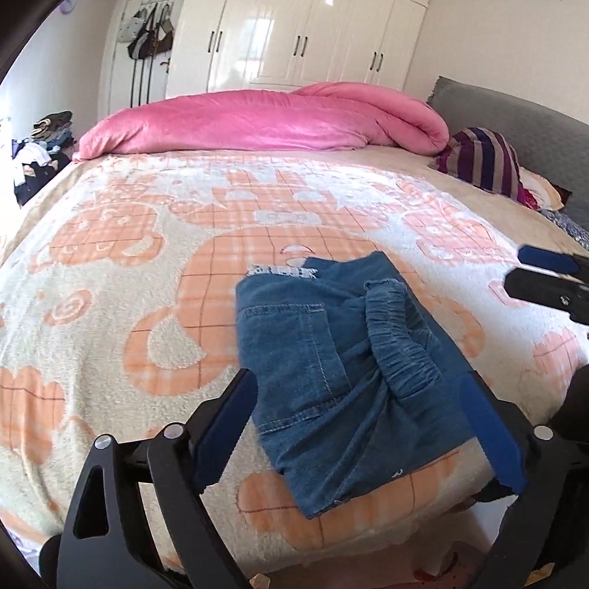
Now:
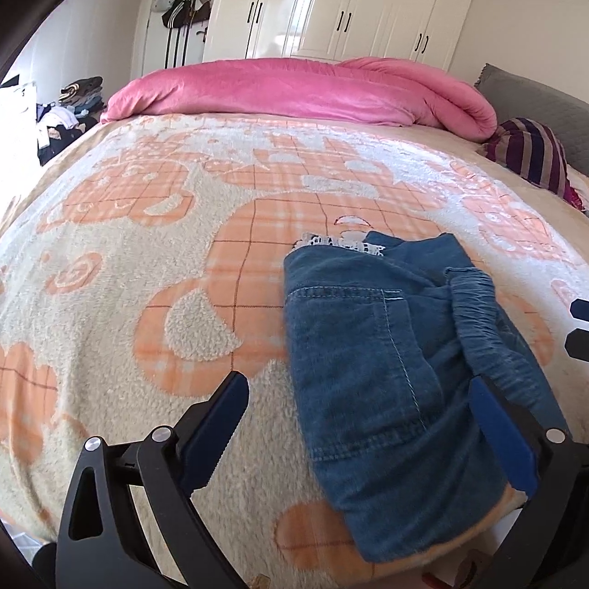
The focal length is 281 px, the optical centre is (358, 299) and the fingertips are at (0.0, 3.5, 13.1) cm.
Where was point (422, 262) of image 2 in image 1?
[350, 279]
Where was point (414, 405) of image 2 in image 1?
[325, 387]
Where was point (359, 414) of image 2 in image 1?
[288, 397]
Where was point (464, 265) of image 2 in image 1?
[384, 278]
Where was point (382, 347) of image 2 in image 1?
[305, 347]
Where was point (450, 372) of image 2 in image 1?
[363, 363]
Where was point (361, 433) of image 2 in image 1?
[290, 410]
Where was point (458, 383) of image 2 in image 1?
[367, 371]
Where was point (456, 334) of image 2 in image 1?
[367, 333]
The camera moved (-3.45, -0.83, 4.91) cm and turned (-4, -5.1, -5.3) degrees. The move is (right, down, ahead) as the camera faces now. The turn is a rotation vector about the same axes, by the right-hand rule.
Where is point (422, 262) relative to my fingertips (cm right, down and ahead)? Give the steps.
Same point in image 1: (350, 279)
Lens distortion: small
With the camera's turn undone = (350, 279) rotated by (4, 5.1, 5.3) degrees = (378, 260)
Shift in x = 378 − 422 = -44 px
Pixels from centre = 378 − 358 = 20 px
Depth = (focal length × move right − pixels from centre × move ahead) ÷ shift = (281 × (-3.45) − 20 × 4.91) ÷ (-44) = (-969.45 − 98.2) ÷ (-44) = -1067.65 ÷ (-44) = 24.3 cm
Right of the camera = (x − centre x) × depth ÷ focal length = (422 − 358) × 24.3 ÷ 281 = 5.5 cm
Down from the camera = (y − centre y) × depth ÷ focal length = (262 − 299) × 24.3 ÷ 281 = -3.2 cm
Offset = (right, down, depth) − fingertips = (5.5, -3.2, 24.3) − (0.0, 3.5, 13.1) = (5.5, -6.7, 11.2) cm
Between the fingers? no
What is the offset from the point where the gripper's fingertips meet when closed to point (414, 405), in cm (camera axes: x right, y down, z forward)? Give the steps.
Same point in image 1: (325, 387)
Lens distortion: too large to triangulate
Estimated depth ≈ 12.1 cm
Right of the camera ≈ 2.5 cm
Down from the camera ≈ 4.9 cm
Offset = (right, down, depth) − fingertips = (2.5, 4.9, 12.1) − (0.0, 3.5, 13.1) = (2.5, 1.4, -1.0) cm
Between the fingers? maybe
